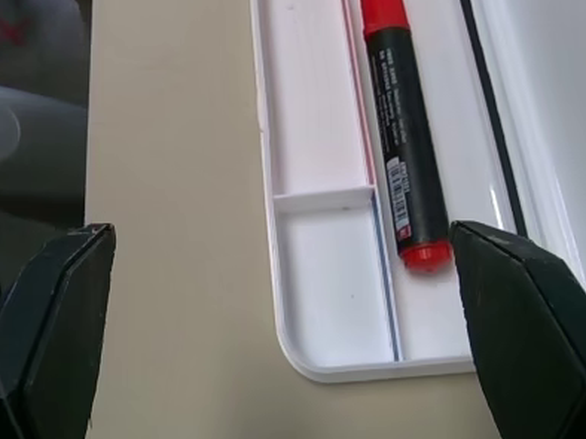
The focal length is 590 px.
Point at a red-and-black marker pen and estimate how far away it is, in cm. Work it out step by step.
Position in the image: (417, 203)
Opposite edges: (380, 125), (425, 117)
Apparent size = √((425 - 380)² + (125 - 117)²) = 46 px
True size ≈ 1.6 cm
Distance from the camera = focal length · true size / apparent size = 590 · 1.6 / 46 = 20.5 cm
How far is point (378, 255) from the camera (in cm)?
20.5
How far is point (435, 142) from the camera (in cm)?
21.6
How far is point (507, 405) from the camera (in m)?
0.10
